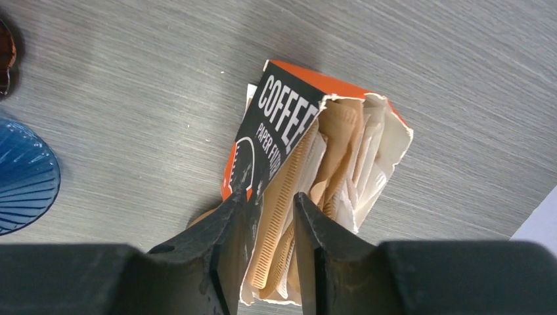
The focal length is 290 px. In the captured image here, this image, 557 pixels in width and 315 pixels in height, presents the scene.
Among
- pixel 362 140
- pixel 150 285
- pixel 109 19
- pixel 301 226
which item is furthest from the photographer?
pixel 109 19

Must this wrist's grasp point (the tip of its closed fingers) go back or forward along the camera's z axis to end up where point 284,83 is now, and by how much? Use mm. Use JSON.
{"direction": "forward", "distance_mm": 38}

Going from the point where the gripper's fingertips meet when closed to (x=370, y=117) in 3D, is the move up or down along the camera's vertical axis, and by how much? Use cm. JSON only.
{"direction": "up", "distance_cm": 4.1}

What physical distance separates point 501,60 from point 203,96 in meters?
0.292

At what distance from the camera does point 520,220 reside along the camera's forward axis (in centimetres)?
37.3

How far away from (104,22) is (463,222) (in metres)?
0.440

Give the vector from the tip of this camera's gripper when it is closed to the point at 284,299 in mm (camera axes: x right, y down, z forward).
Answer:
(9, 68, 26)

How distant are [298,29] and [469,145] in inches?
9.04

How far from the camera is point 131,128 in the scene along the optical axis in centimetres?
25.4

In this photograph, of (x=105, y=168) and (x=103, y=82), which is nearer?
(x=103, y=82)

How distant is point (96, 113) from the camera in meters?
0.245

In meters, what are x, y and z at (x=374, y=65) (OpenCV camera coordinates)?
(0.092, -0.089, 0.262)

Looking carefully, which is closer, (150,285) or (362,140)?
(150,285)

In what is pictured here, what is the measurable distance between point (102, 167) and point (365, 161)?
23.9 cm

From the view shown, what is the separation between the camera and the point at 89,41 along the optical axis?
0.222 m

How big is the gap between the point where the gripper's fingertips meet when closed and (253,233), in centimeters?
2.7

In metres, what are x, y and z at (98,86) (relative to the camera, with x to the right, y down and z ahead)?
(-0.149, -0.063, 0.237)

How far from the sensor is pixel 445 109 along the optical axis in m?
0.291

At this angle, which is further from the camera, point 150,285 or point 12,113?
point 12,113

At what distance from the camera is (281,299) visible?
0.576 feet

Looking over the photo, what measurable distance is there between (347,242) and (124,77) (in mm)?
235

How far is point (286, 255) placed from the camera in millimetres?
163

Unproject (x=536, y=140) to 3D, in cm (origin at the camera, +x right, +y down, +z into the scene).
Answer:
(30.1, -2.4, 32.3)

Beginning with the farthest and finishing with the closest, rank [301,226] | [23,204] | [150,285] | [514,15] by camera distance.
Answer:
[514,15] > [23,204] > [301,226] > [150,285]

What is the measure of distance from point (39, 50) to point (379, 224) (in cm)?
37.1

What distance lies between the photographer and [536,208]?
1.206ft

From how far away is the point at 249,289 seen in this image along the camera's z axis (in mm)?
173
